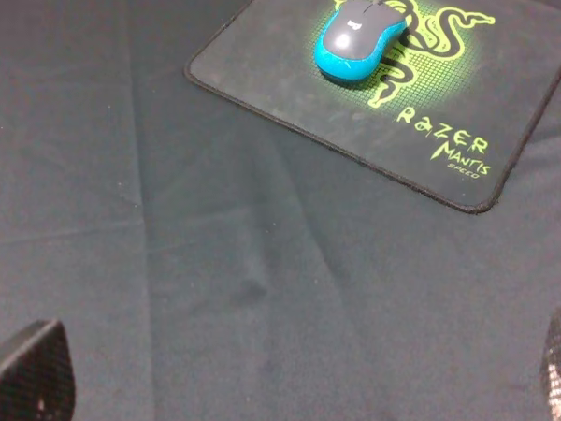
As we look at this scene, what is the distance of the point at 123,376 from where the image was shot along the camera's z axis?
0.375 feet

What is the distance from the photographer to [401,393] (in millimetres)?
332

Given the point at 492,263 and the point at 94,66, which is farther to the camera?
the point at 94,66

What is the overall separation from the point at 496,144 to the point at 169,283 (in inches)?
10.39

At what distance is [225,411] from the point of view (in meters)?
0.325

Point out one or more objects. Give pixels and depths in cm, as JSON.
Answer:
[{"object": "mouse", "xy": [359, 39], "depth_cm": 44.4}]

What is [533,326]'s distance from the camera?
0.354 m

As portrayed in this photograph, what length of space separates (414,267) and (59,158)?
0.883ft

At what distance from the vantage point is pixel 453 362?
343mm

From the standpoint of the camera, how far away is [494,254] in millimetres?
384

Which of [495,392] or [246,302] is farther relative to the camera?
[246,302]

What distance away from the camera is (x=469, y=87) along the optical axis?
0.464 metres

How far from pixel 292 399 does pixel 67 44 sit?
0.356 metres

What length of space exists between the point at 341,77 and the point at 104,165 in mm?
195

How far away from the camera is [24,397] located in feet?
0.297

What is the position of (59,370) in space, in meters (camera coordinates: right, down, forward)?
(-0.039, 0.028, 0.100)

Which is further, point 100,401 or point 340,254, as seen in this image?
point 340,254

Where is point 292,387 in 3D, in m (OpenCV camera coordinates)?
(0.007, 0.104, 0.333)
